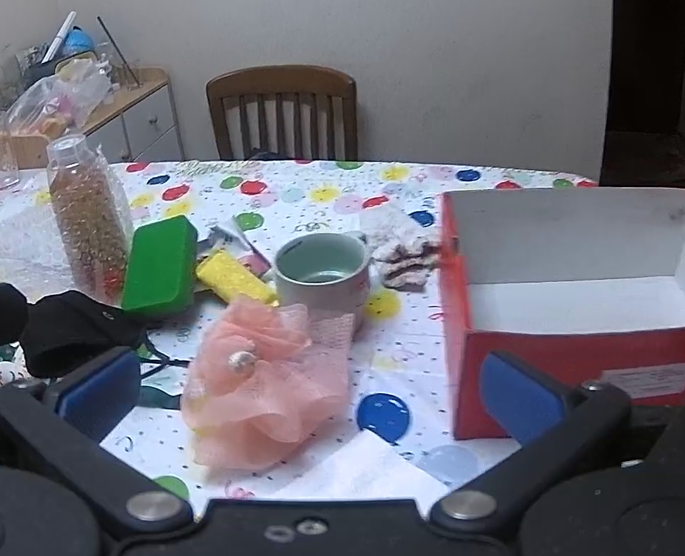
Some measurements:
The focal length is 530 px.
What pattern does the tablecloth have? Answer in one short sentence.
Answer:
It is white with colourful round spots and tiny dark dots.
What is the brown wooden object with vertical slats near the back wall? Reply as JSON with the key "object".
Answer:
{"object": "chair"}
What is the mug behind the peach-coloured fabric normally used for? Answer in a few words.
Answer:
Holding drinks
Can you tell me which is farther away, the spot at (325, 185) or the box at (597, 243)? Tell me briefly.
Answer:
My answer is the spot at (325, 185).
